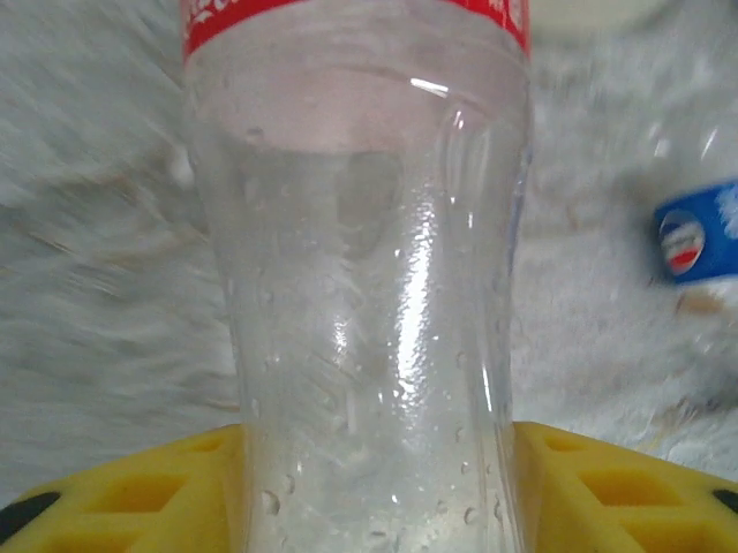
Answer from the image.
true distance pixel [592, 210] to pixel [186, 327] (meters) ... 0.210
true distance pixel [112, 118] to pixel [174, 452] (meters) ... 0.190
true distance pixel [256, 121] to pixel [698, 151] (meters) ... 0.280
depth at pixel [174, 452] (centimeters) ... 7.6
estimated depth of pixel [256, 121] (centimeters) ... 7.8
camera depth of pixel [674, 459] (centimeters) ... 21.6
